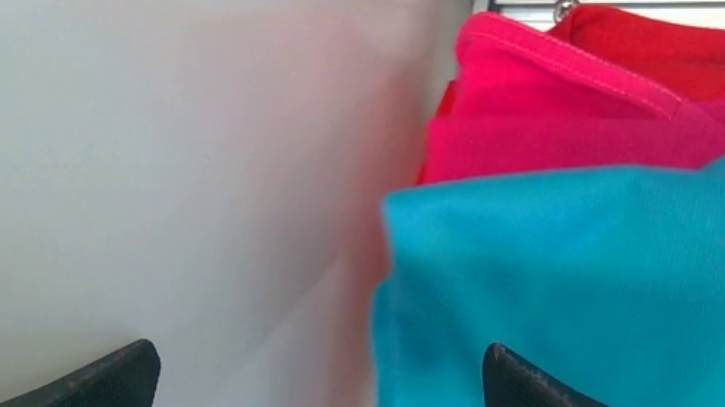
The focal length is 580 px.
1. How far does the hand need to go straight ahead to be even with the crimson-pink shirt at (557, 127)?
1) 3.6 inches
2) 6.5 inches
1) 3.6 inches
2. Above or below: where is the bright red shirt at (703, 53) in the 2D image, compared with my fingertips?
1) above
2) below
1) above
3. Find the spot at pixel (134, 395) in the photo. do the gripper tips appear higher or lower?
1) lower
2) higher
2) higher
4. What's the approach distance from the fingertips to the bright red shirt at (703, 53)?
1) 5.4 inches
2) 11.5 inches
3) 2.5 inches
1) 5.4 inches
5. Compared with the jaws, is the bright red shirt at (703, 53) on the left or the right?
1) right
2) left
1) right
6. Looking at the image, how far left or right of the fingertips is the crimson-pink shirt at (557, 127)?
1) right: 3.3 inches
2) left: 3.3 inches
1) right: 3.3 inches
